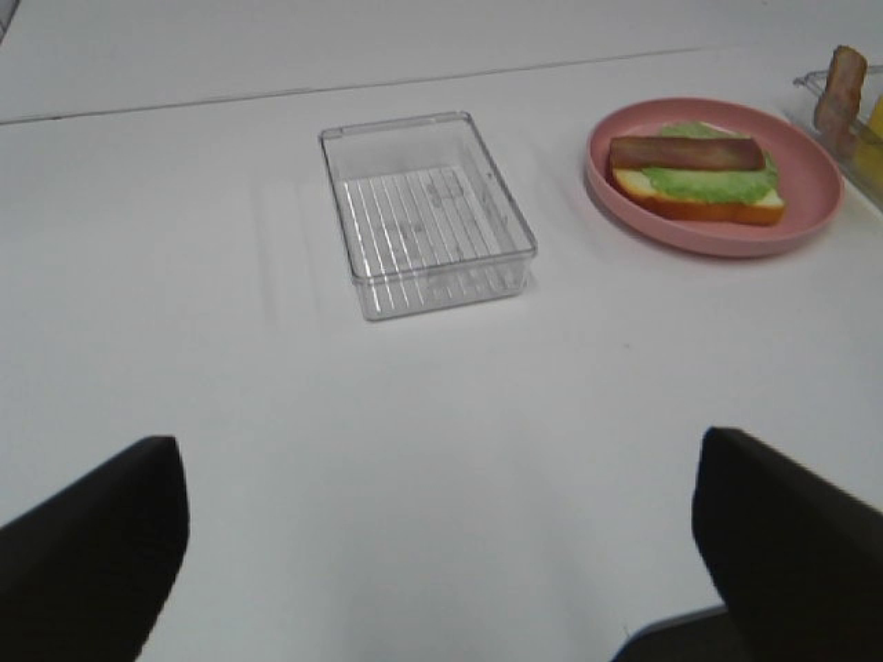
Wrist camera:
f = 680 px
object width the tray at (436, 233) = 142 mm.
